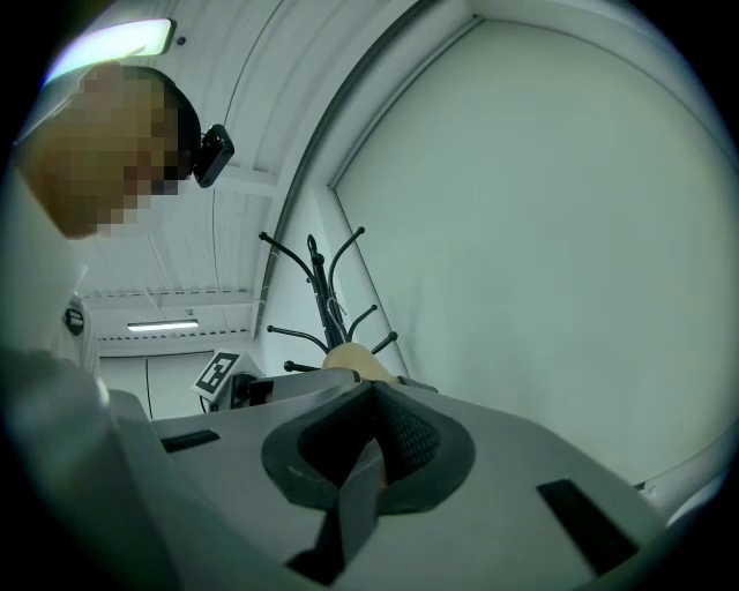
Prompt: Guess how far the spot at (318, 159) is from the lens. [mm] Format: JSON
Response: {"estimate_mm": 991}

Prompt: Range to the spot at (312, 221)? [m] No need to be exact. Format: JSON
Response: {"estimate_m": 1.02}

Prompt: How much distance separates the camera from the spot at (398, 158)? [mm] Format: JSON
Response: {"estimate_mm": 725}

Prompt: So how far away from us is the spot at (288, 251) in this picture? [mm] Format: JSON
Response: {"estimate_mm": 429}

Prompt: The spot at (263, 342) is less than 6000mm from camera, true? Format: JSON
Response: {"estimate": true}

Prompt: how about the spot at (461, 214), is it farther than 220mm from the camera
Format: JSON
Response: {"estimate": true}

